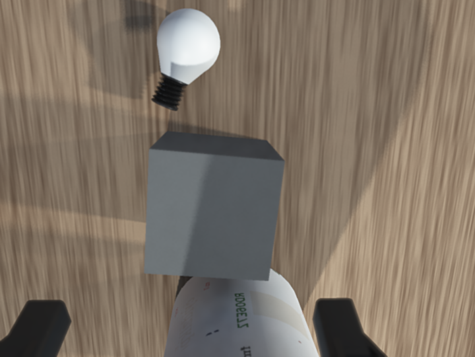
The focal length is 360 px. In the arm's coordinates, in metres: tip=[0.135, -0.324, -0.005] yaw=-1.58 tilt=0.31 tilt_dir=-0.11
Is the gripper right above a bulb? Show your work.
Bulb: at (184, 53)
Spot straight below the gripper: (198, 255)
Gap right in the picture ≈ -0.005 m
Gap up in the picture ≈ 0.072 m
Picture right, in the arm's axes = (cos(yaw), sin(yaw)) = (cos(-1.58), sin(-1.58)) = (-0.009, -1.000)
Picture up, in the arm's axes = (-sin(yaw), cos(yaw)) = (1.000, -0.009)
Move = gap right * picture right + gap up * picture up = -0.005 * (-0.009, -1.000) + 0.072 * (1.000, -0.009) = (0.072, 0.004) m
Target = tip + move = (0.135, -0.324) + (0.072, 0.004) = (0.207, -0.320) m
Distance to move = sqrt(0.072^2 + 0.004^2) = 0.072 m
Lined up (within 0.02 m)? 0.072 >= 0.02, so no
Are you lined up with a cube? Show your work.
Cube: at (212, 206)
Spot straight below the gripper: (198, 255)
Gap right in the picture ≈ 0.006 m
Gap up in the picture ≈ 0.019 m
Picture right, in the arm's axes = (cos(yaw), sin(yaw)) = (cos(-1.58), sin(-1.58)) = (-0.009, -1.000)
Picture up, in the arm's axes = (-sin(yaw), cos(yaw)) = (1.000, -0.009)
Move = gap right * picture right + gap up * picture up = 0.006 * (-0.009, -1.000) + 0.019 * (1.000, -0.009) = (0.019, -0.006) m
Target = tip + move = (0.135, -0.324) + (0.019, -0.006) = (0.154, -0.330) m
Distance to move = sqrt(0.019^2 + (-0.006)^2) = 0.01992 m
Lined up (within 0.02 m)? 0.01992 < 0.02, so yes
